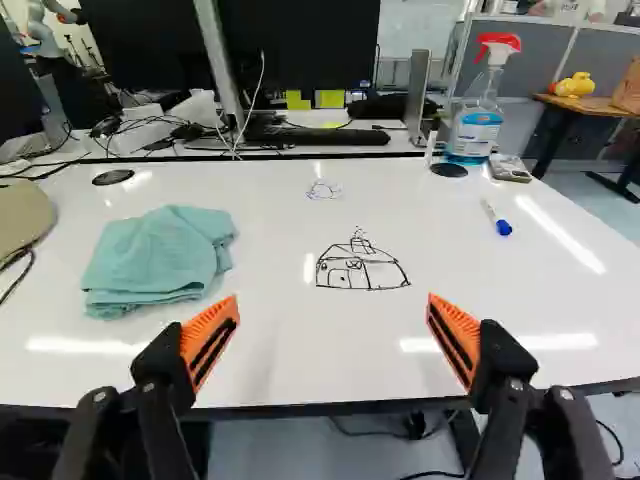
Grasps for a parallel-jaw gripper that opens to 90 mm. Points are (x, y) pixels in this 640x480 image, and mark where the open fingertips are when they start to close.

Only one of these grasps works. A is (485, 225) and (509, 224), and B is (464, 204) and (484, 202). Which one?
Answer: A

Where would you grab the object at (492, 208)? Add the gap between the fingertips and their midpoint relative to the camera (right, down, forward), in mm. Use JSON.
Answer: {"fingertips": [[494, 231], [515, 234]], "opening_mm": 31, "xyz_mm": [290, -29, 392]}

